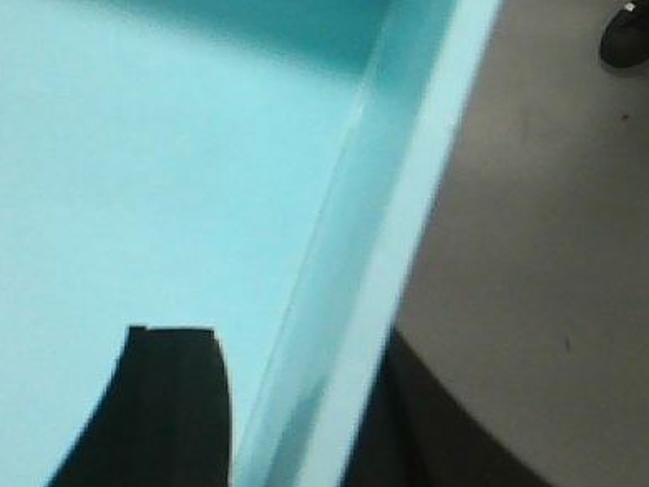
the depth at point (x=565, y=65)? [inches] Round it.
Roughly 55 inches.
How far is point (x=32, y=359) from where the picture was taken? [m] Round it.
I'd estimate 0.19 metres.
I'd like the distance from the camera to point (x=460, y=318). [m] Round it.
The camera is 1.27 metres from point (x=460, y=318).
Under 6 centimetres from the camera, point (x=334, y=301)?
no
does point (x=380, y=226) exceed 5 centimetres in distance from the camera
yes
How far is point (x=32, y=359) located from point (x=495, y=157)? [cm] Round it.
My estimate is 120 centimetres.
